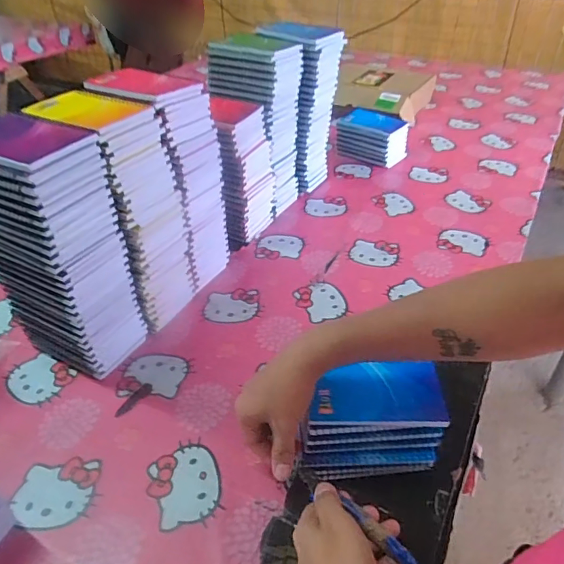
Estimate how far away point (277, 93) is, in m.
0.772
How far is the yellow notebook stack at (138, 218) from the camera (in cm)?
62.3
